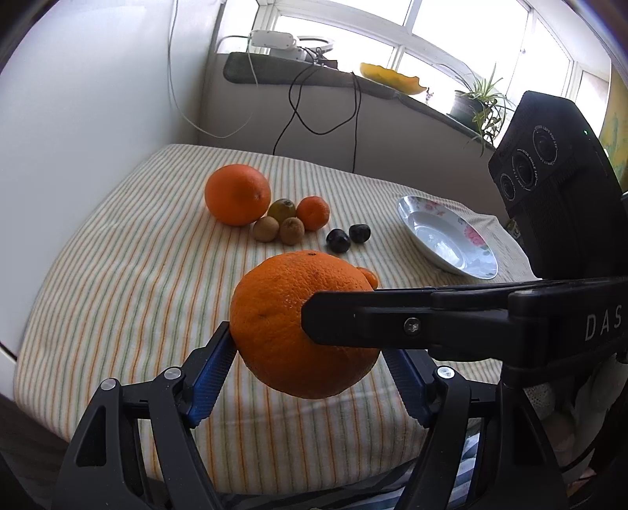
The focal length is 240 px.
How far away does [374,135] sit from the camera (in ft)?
1.839

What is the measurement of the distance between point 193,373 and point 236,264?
139 millimetres

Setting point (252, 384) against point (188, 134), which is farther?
point (188, 134)

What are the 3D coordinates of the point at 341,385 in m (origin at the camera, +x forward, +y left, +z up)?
(0.086, -0.011, -0.052)

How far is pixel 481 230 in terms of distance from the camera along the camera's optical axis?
0.437 m

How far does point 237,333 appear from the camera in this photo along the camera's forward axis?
0.092m

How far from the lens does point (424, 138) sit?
56.4 centimetres

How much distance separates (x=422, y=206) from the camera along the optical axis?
0.353 metres

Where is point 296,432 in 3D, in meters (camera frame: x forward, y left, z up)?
(0.116, 0.010, -0.106)

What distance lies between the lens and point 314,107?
500 mm

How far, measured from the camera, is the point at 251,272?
0.334 feet

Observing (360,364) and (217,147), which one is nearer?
(360,364)

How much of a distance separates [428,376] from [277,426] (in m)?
0.098

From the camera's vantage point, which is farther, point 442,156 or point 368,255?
point 442,156

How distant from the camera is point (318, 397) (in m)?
0.088

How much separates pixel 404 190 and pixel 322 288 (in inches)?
16.42

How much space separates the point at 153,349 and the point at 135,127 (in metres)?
0.309
